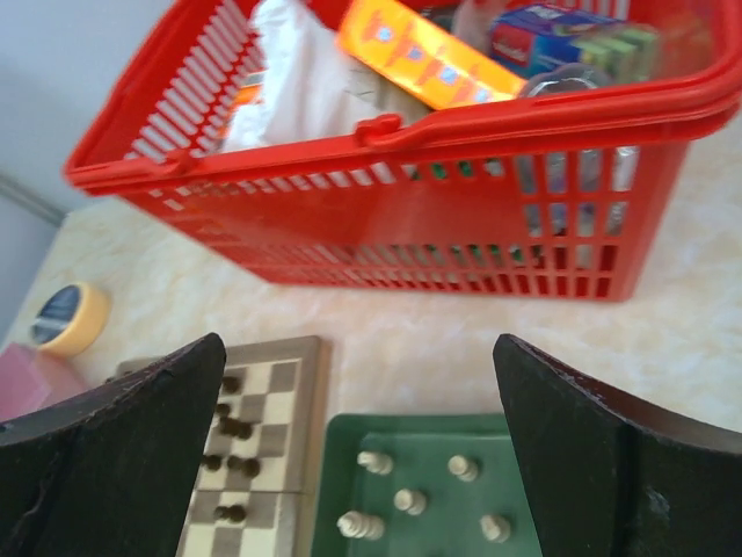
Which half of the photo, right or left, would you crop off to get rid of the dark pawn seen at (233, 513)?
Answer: left
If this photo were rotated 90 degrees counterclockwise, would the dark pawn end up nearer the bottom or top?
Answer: bottom
